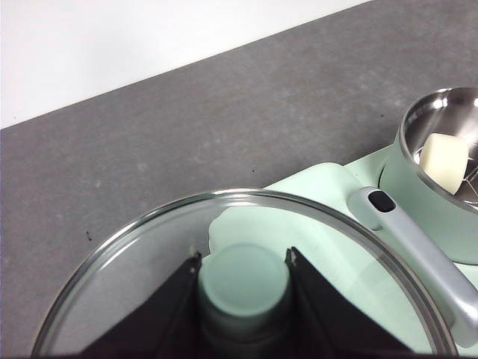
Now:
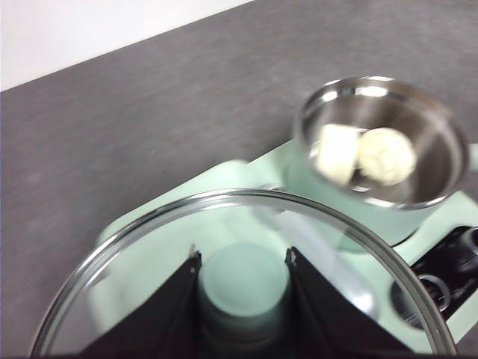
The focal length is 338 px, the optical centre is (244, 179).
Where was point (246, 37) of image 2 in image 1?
[335, 45]
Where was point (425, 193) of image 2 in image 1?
out of view
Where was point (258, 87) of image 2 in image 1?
[346, 94]
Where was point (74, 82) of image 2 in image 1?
[175, 85]
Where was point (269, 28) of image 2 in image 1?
[359, 38]
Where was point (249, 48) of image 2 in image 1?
[337, 56]
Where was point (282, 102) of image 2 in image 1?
[371, 110]
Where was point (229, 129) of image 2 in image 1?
[317, 134]
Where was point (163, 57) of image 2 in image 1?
[254, 64]
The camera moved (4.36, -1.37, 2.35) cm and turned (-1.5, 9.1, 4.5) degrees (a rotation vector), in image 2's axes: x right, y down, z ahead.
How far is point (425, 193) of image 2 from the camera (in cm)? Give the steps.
In image 1: out of view, so can't triangulate
Depth by eye ≈ 32.9 cm
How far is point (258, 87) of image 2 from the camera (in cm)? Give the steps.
In image 1: (346, 94)
Lens distortion: small
Without the rotation = (346, 94) rotated by (1.5, -9.1, -4.5) degrees = (283, 82)
Shift in x = 283 - 258 = 25 px
Pixels from centre = 283 - 244 = 39 px
Depth = (focal length · move right - pixels from centre · move ahead) / shift = (338 · 4.36 - 39 · 2.35) / 25 = (1473.68 - 91.65) / 25 = 1382.03 / 25 = 55.3 cm
